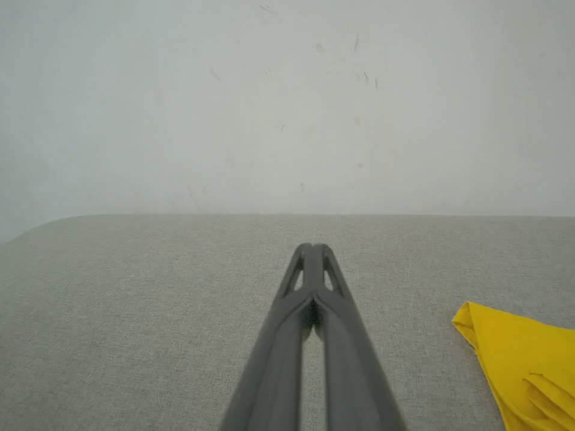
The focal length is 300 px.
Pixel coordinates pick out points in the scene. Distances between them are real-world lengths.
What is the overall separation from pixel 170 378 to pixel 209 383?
0.109 feet

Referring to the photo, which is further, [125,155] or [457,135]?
[125,155]

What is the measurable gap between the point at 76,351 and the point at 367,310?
267mm

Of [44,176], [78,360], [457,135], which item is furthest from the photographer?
[44,176]

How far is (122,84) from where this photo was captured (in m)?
0.641

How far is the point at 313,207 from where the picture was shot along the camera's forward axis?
0.655 metres

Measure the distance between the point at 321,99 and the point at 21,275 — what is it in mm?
530

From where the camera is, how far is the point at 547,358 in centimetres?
18.6

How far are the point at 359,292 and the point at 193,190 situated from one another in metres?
0.532

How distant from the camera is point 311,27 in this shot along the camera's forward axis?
20.06 inches

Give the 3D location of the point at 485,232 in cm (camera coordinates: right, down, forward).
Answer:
(27.2, 2.2, 37.6)

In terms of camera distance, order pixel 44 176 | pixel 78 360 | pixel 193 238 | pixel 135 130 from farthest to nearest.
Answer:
pixel 44 176 → pixel 135 130 → pixel 193 238 → pixel 78 360

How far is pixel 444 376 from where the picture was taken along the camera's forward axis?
200 mm

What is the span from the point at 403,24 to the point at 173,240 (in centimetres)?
49.5

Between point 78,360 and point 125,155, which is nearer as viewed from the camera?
point 78,360

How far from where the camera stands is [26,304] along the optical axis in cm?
34.3

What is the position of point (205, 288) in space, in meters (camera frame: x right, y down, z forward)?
(-0.088, 0.079, 0.324)

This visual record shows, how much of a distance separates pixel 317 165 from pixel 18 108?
70.7cm

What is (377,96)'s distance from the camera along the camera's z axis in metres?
0.528

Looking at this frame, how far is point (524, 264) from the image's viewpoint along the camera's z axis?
0.993 ft

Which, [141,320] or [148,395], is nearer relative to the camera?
[148,395]

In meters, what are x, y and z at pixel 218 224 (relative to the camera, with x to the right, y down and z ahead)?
(-0.109, 0.015, 0.487)

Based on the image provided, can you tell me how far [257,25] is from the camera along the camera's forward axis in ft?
1.739
